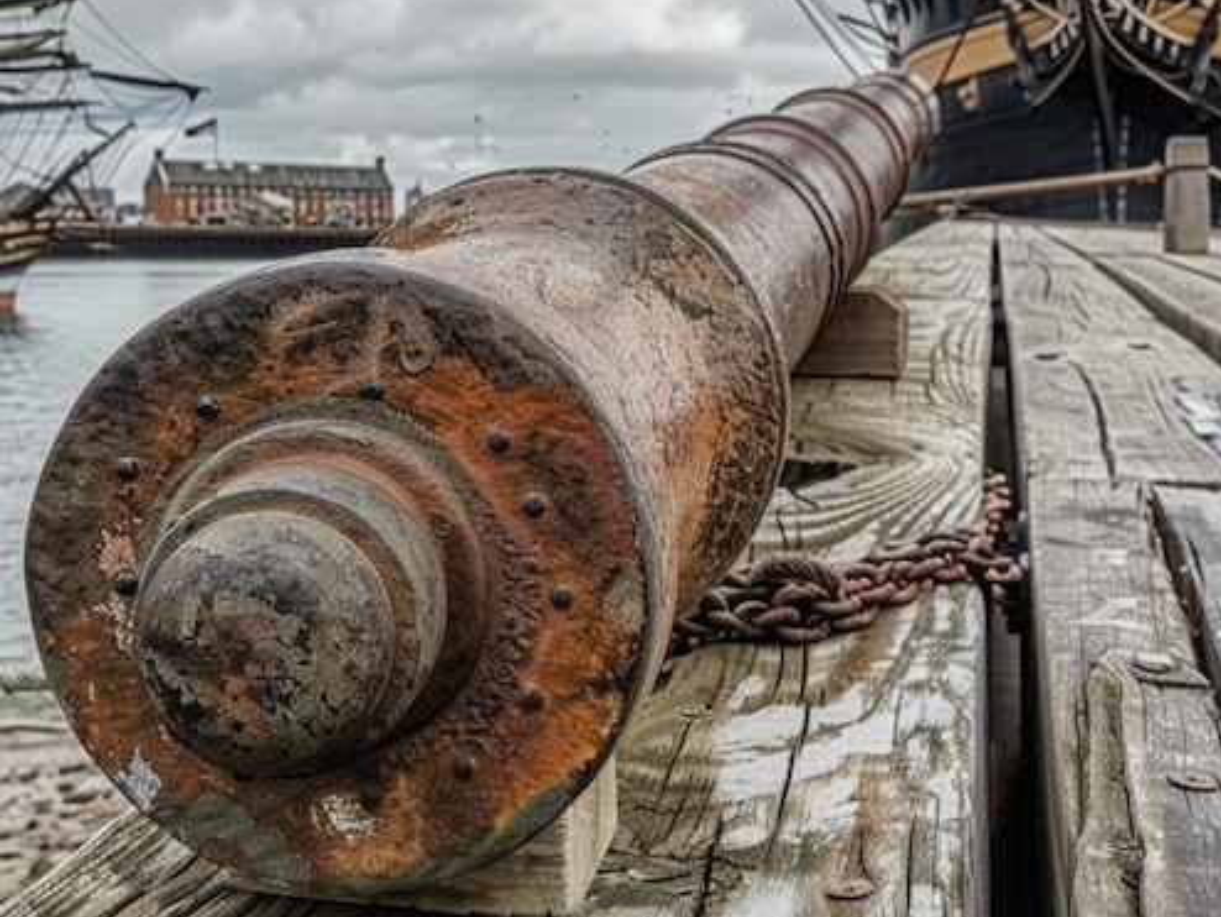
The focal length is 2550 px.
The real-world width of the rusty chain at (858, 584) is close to 0.07 meters.
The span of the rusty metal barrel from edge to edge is 0.44 meters.
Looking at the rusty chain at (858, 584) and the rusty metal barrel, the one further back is the rusty chain.
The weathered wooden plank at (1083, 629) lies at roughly 2.56 meters from the camera.
